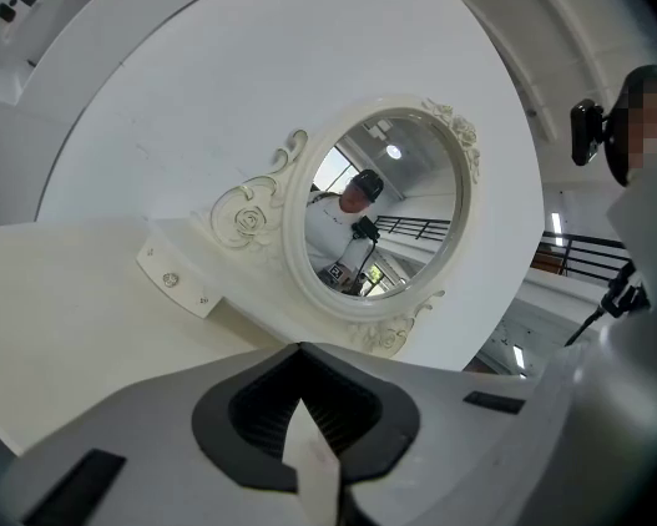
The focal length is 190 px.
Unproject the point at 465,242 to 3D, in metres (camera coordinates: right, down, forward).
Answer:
(0.442, -0.058, 0.546)

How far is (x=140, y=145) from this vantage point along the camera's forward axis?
0.946 ft

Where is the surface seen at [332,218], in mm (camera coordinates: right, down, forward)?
(11, -111, 466)

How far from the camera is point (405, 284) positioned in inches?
21.92

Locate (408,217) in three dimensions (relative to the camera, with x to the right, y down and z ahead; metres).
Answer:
(0.235, -0.129, 0.526)

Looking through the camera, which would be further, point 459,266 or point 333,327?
point 459,266

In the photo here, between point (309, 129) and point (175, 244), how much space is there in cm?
36.6

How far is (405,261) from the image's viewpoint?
1.798ft

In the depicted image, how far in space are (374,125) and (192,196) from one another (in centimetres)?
49.4

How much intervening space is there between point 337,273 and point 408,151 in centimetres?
40.4

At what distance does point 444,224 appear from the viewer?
0.56 m

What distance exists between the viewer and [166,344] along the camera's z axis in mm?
202

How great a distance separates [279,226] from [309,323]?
25.9 centimetres

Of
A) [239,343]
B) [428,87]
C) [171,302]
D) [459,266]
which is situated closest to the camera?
[171,302]

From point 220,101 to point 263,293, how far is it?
1.613ft

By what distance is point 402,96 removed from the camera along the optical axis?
1.263ft

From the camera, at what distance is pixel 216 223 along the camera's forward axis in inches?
14.02

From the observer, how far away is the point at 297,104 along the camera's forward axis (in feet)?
1.15

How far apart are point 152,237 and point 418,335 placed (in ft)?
2.56

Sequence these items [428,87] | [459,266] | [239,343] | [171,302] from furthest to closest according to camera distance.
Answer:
[459,266] → [428,87] → [239,343] → [171,302]

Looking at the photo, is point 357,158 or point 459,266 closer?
point 357,158

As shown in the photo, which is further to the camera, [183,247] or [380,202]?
[380,202]

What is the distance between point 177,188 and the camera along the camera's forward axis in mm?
335
